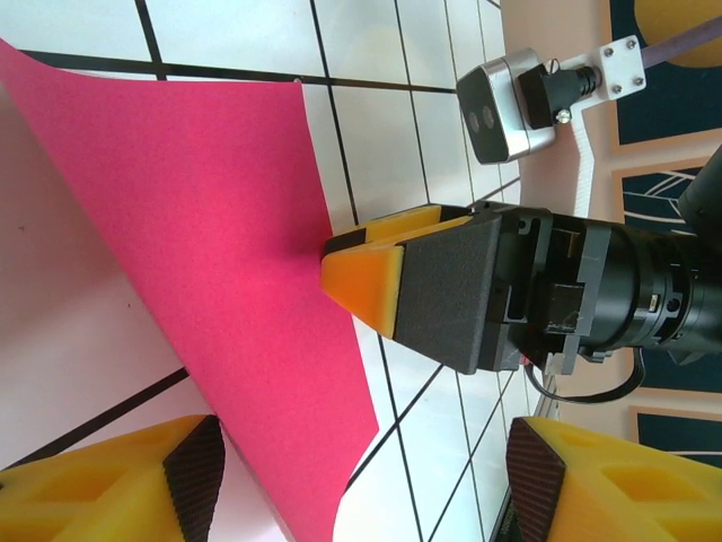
distance camera the point at (246, 22)
Roughly is fine.
18 centimeters.
What's the range from the camera to the point at (572, 99)? Roughly is fine.
17 centimeters.
From where this photo was taken, how far away is the point at (545, 288)? Roughly is fine.
16 centimeters.
Which one is more distant from the lens: the point at (597, 131) or the point at (111, 212)?
The point at (597, 131).
Where along the depth axis is the point at (130, 218), counting from the camera? Roughly is fine.
14 centimeters.
Say the depth of the point at (160, 194). Roughly is fine.
15 centimeters.
Could you tell me how far apart the point at (111, 212) and the point at (545, 288) really are? Roughly is fine.
15 centimeters.
how far away is the point at (572, 99) from the point at (130, 218)
Roughly is fine.
16 centimeters.
